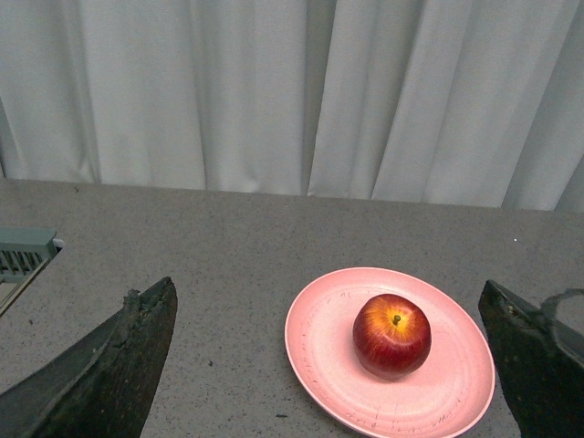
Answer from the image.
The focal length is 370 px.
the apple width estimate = 7.6cm
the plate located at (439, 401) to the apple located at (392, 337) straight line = 9.0cm
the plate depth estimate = 36.5cm
